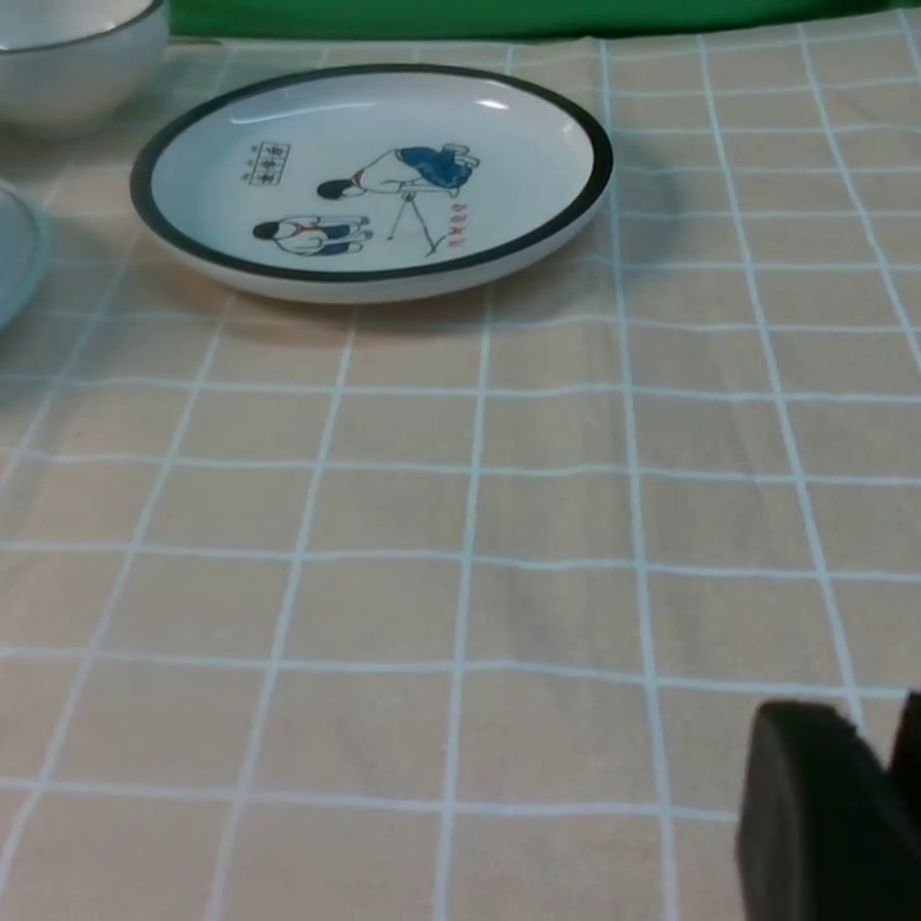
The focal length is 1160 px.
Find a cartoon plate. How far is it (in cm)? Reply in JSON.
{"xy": [374, 183], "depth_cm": 48.6}
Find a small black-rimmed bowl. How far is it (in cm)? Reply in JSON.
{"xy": [44, 65], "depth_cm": 48.0}
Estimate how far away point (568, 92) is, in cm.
55.8
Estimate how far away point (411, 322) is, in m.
0.418
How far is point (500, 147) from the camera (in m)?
0.502
